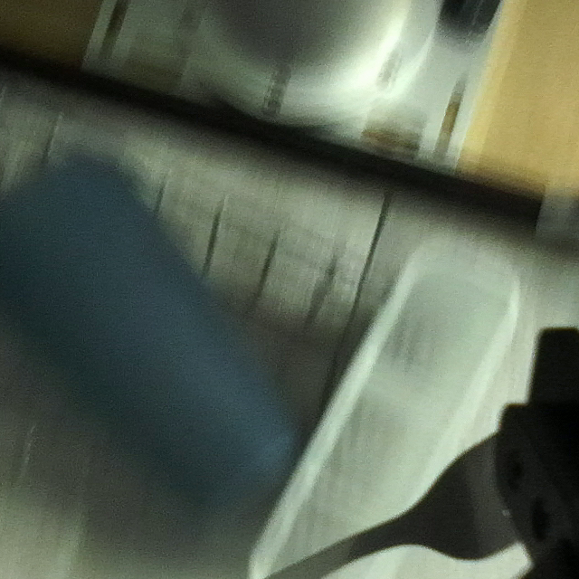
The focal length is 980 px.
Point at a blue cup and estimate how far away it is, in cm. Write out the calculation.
Position in the image: (138, 346)
Opposite edges: (13, 186), (280, 491)
Apparent size = sqrt((280 - 13)**2 + (491 - 186)**2) = 405 px
True size ~ 14.9 cm
Distance = focal length * true size / apparent size = 980 * 14.9 / 405 = 36.1 cm
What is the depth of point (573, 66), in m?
0.481
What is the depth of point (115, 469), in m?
0.450
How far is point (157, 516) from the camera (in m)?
0.448
